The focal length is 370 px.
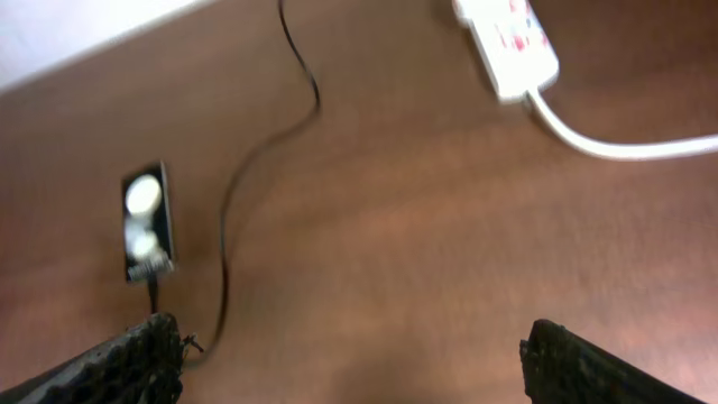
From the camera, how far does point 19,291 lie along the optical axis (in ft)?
1.67

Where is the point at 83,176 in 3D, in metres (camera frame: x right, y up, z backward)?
(-0.424, 0.037, -0.562)

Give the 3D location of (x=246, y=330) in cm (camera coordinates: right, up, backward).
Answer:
(-11.8, -13.9, -39.0)

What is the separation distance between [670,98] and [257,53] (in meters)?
0.51

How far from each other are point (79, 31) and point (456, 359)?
0.81 m

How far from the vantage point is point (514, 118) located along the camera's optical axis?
0.39 m

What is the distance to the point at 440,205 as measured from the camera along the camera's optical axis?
379 mm

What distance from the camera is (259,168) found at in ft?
1.53

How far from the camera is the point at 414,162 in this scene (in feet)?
1.33

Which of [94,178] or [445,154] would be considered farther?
[94,178]

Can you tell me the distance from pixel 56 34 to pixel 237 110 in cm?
42.9

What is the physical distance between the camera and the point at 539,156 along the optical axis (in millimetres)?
368

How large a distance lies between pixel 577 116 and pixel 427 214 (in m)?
0.18

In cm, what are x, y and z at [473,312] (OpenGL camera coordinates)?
(10.8, -10.3, -33.3)

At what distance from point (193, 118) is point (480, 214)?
427 millimetres

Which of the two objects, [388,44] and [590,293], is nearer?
[590,293]

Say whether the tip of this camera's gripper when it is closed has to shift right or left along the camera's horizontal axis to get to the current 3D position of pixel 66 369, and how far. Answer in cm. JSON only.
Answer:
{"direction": "left", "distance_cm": 5.1}

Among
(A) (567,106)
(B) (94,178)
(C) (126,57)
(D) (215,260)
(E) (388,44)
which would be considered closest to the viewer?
(A) (567,106)

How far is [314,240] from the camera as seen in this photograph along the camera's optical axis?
15.98 inches

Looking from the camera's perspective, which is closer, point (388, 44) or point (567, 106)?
point (567, 106)

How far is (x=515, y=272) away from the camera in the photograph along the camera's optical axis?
335 mm

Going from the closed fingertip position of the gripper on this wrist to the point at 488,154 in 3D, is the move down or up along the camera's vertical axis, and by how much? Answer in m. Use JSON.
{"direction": "up", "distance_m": 0.084}

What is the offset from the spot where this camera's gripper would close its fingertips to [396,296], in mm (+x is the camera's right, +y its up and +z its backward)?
(40, -59, -263)

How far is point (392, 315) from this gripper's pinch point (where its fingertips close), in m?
0.27

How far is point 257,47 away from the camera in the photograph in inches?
21.89

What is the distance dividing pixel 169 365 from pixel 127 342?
0.02 m

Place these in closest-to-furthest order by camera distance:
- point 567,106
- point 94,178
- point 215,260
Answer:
point 567,106, point 215,260, point 94,178
